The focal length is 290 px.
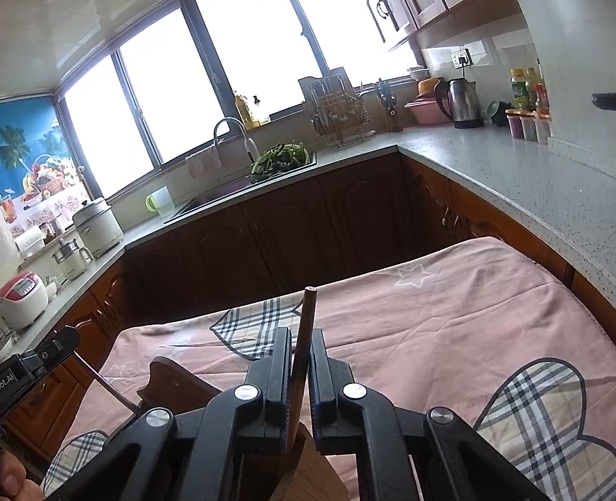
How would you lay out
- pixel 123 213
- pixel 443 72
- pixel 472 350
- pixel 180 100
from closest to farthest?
1. pixel 472 350
2. pixel 443 72
3. pixel 180 100
4. pixel 123 213

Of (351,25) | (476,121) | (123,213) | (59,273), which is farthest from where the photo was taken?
(123,213)

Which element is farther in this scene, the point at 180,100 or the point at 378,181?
the point at 180,100

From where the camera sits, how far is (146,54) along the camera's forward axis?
1.486m

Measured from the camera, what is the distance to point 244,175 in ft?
5.346

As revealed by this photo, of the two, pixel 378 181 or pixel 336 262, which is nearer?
pixel 378 181

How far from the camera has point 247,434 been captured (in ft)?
0.210

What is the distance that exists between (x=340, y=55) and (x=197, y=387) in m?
1.963

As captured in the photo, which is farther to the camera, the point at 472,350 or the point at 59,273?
the point at 59,273

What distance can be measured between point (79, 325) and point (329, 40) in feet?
6.888

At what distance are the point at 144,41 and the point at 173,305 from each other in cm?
190.8

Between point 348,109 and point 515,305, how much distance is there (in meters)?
1.338

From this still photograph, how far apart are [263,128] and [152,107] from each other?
3.066ft

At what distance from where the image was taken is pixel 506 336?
0.255 metres

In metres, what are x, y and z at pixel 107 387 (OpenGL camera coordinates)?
(-0.149, -0.101, -0.158)

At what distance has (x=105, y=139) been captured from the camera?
174.2cm

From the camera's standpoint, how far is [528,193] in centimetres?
40.3

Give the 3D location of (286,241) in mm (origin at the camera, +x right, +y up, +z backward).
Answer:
(-97, 41, -1291)

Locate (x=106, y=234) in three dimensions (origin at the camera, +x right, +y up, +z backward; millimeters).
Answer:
(-1162, 103, -1361)

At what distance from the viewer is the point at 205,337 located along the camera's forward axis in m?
0.454

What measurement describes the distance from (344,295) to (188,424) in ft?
1.253

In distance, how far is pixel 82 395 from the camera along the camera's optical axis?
0.779 m

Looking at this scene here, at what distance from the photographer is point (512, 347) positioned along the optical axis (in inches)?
9.39
